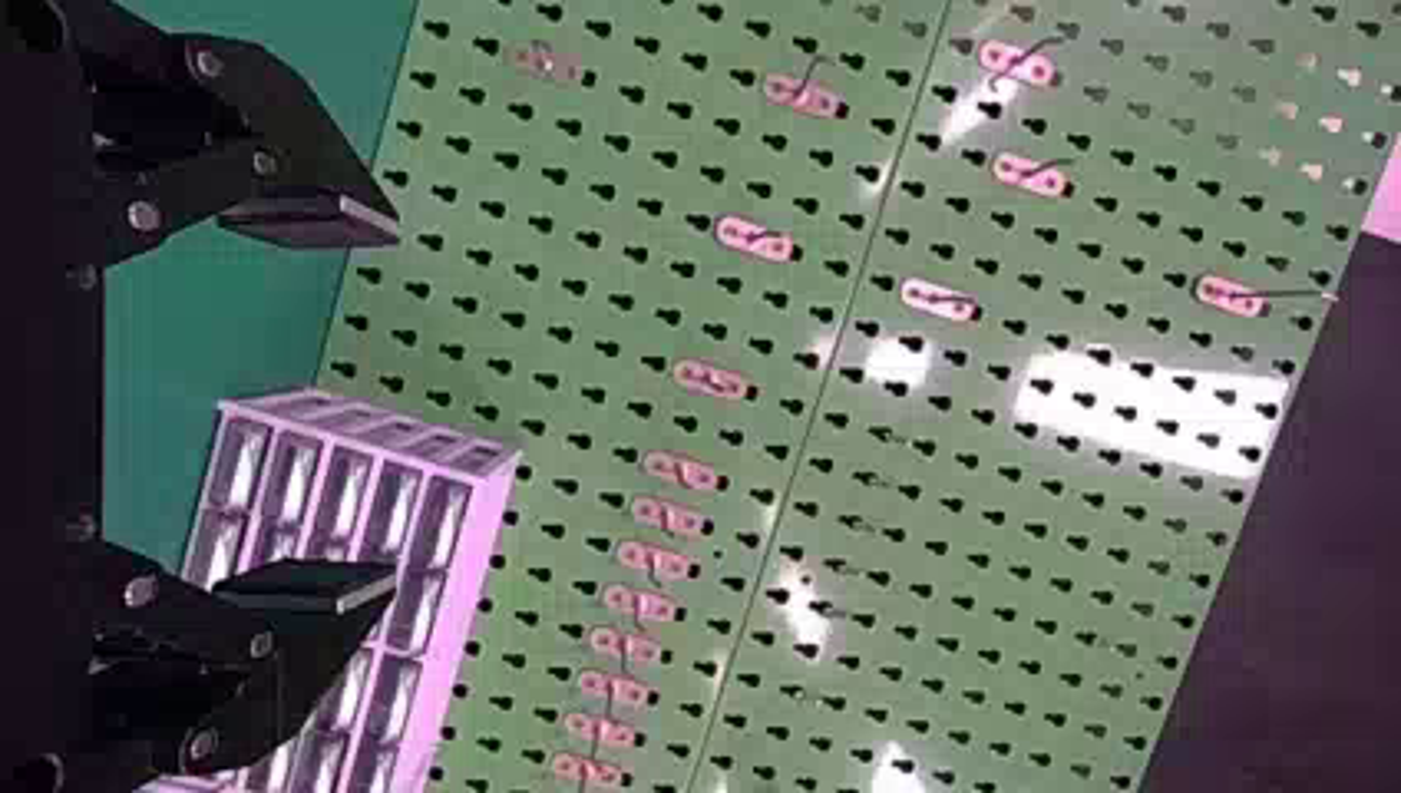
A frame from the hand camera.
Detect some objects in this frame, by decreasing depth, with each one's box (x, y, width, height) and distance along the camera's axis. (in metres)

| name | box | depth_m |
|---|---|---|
| pink pegboard hook | [565, 714, 73, 36] | 0.773 |
| pink pegboard hook | [578, 671, 80, 36] | 0.767 |
| pink pegboard hook | [588, 628, 76, 36] | 0.764 |
| pink pegboard hook | [601, 585, 83, 36] | 0.759 |
| pink pegboard hook | [618, 542, 79, 40] | 0.755 |
| pink pegboard hook | [631, 496, 83, 43] | 0.750 |
| pink pegboard hook | [1193, 274, 145, 43] | 0.747 |
| green metal pegboard | [324, 0, 1074, 793] | 0.747 |
| pink pegboard hook | [641, 449, 83, 43] | 0.745 |
| pink pegboard hook | [674, 360, 79, 40] | 0.739 |
| pink pegboard hook | [902, 278, 79, 46] | 0.738 |
| pink pegboard hook | [991, 152, 80, 46] | 0.728 |
| pink pegboard hook | [714, 215, 82, 49] | 0.722 |
| pink pegboard hook | [978, 36, 86, 53] | 0.717 |
| pink pegboard hook | [763, 56, 83, 63] | 0.711 |
| pink pegboard hook | [509, 40, 76, 43] | 0.697 |

